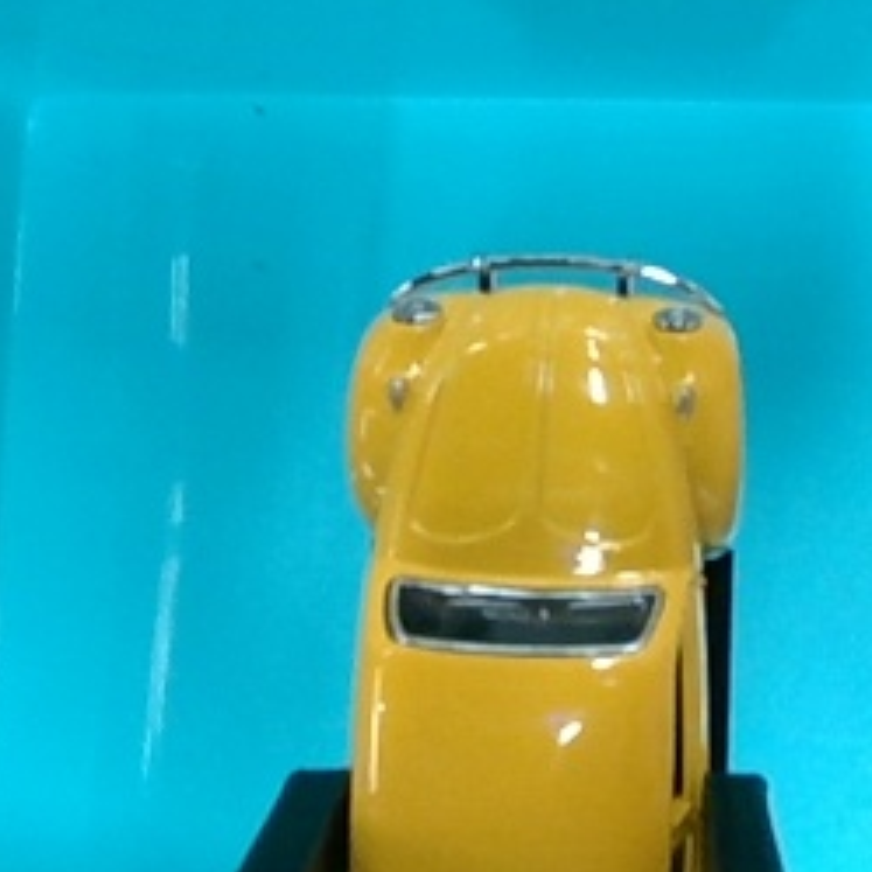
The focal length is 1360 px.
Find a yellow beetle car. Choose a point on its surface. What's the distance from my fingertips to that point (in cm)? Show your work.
Where the fingertips would meet: at (524, 850), depth ≈ 16.4 cm
Yellow beetle car: at (548, 436), depth ≈ 15.3 cm
Ahead = object depth - fingertip depth = 15.3 - 16.4 = -1.1 cm
Right of the fingertips ≈ 0.3 cm
Down from the fingertips ≈ -5.1 cm
Distance = sqrt(ahead^2 + right^2 + down^2) = sqrt((-1.1)^2 + 0.3^2 + (-5.1)^2) = 5.2 cm
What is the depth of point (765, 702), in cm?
31.2
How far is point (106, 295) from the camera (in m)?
0.355
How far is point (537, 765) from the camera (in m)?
0.144
